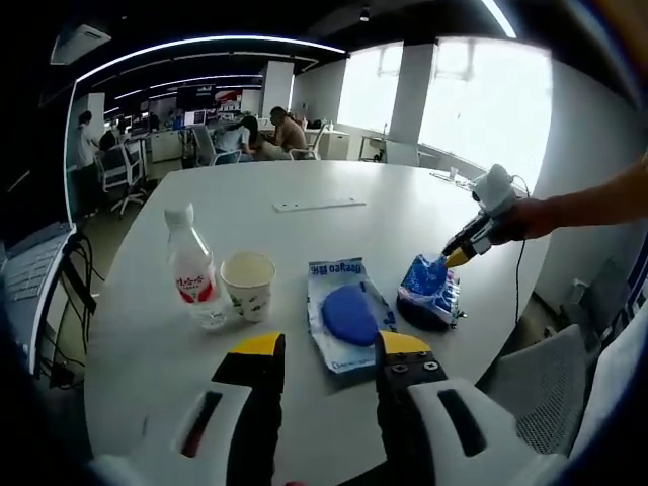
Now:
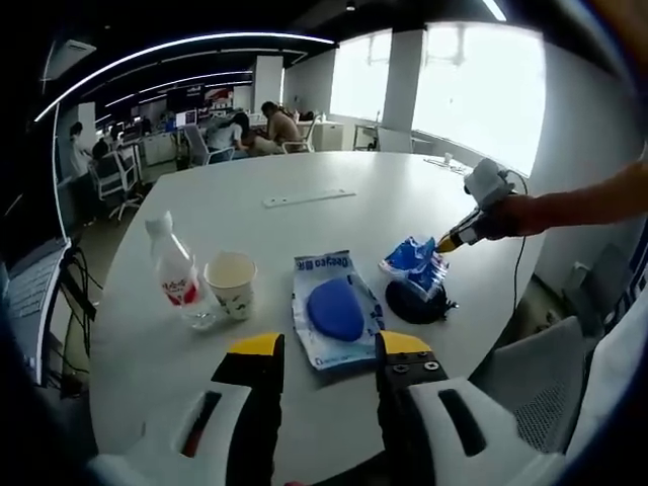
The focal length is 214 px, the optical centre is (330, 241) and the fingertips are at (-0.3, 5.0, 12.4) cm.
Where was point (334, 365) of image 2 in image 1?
[351, 368]
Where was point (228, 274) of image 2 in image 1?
[247, 274]
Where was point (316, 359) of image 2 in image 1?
[333, 363]
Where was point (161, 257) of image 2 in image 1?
[176, 252]
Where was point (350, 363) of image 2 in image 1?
[367, 368]
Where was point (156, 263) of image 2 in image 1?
[169, 258]
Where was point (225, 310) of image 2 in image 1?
[238, 310]
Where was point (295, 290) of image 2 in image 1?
[309, 294]
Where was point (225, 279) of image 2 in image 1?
[243, 279]
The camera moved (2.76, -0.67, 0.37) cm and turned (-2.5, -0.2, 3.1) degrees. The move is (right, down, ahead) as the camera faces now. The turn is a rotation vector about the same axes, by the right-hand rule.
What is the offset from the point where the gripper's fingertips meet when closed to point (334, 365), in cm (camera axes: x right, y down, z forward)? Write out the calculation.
In image 1: (351, 368)
Lens distortion: too large to triangulate
Estimated depth ≈ 21.2 cm
Right of the camera ≈ 0.5 cm
Down from the camera ≈ 14.0 cm
From the fingertips = (right, down, depth) - fingertips = (0.5, 14.0, 21.2) - (-0.3, 5.0, 12.4) = (0.8, 9.0, 8.8) cm
Would the fingertips close on that exact spot? no
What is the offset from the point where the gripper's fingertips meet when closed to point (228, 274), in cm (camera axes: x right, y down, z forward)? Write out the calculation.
In image 1: (247, 274)
Lens distortion: too large to triangulate
Estimated depth ≈ 26.2 cm
Right of the camera ≈ -13.7 cm
Down from the camera ≈ 4.6 cm
From the fingertips = (right, down, depth) - fingertips = (-13.7, 4.6, 26.2) - (-0.3, 5.0, 12.4) = (-13.4, -0.4, 13.8) cm
Would the fingertips close on that exact spot? no
